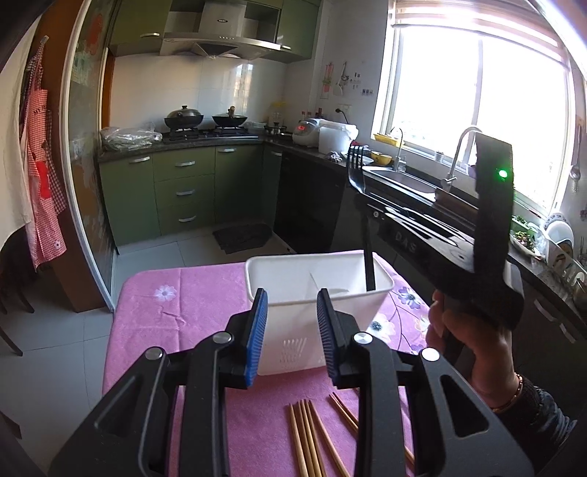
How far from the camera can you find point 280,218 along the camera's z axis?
174.3cm

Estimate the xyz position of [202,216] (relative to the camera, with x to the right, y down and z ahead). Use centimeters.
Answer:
(-71.8, -19.8, 172.9)

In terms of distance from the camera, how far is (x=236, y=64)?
1.62 m

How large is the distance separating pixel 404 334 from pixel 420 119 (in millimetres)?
1547

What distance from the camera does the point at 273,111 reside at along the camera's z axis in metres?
2.08

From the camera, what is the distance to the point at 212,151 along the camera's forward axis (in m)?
1.50

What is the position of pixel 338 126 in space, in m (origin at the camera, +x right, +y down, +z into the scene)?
(0.284, -0.695, 1.224)

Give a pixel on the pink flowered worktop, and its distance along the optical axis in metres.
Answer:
(183, 300), 0.352 metres

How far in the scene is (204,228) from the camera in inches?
72.38

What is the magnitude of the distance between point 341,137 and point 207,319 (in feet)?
4.19

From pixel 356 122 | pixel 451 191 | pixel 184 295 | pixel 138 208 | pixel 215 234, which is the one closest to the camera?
pixel 184 295

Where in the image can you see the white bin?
[279, 279]

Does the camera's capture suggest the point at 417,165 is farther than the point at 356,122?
No

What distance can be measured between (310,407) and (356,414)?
2.46 inches

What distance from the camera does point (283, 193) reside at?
1.61 metres

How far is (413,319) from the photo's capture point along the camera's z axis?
37.2 centimetres

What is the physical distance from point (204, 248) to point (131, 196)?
70.8 centimetres

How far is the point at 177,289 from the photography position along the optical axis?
1.218 feet

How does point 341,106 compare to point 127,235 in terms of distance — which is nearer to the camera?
point 127,235
